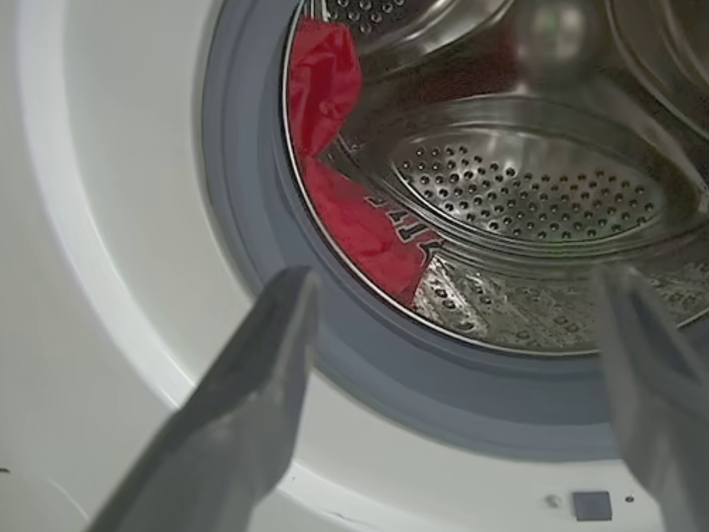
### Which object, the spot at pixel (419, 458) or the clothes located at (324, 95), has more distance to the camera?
The clothes located at (324, 95)

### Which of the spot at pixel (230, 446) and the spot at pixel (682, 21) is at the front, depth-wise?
The spot at pixel (230, 446)

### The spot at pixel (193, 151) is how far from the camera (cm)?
37 cm

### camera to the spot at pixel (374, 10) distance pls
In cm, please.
69 cm

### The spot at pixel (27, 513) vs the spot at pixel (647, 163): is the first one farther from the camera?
Nope

